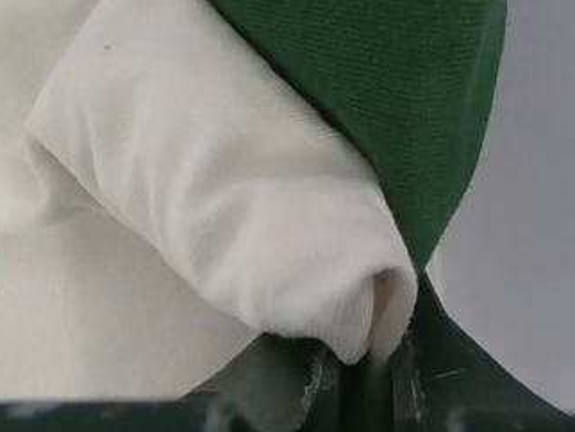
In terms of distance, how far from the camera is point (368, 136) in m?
0.128

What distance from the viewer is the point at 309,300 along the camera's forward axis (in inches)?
4.11

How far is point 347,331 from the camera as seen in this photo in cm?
10.3

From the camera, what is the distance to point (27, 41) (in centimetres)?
17.6

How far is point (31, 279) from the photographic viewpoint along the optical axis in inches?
7.45

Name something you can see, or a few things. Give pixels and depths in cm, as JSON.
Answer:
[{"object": "cream cloth", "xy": [4, 99], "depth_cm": 18.1}]

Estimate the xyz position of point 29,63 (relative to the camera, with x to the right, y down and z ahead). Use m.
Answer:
(-0.063, -0.037, 0.178)

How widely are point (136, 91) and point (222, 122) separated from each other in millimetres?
23

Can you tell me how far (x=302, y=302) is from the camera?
0.345ft

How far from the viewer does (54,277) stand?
18.9cm

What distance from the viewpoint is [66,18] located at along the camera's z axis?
173 millimetres

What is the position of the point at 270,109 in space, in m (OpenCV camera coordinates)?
(-0.003, -0.020, 0.136)
